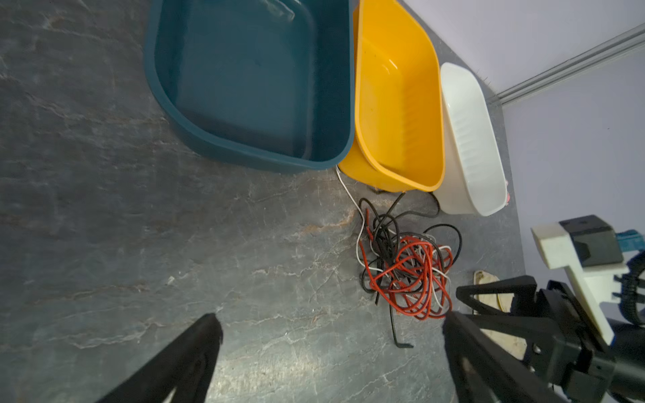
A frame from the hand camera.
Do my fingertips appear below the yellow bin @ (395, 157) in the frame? Yes.
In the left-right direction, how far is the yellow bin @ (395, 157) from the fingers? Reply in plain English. The off-center distance of the yellow bin from the gripper centerline is 11.1 centimeters to the right.
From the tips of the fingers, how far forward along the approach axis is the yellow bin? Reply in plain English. The along-axis distance from the fingertips to the yellow bin works out to 28.0 centimeters.
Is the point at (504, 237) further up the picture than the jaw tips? Yes.
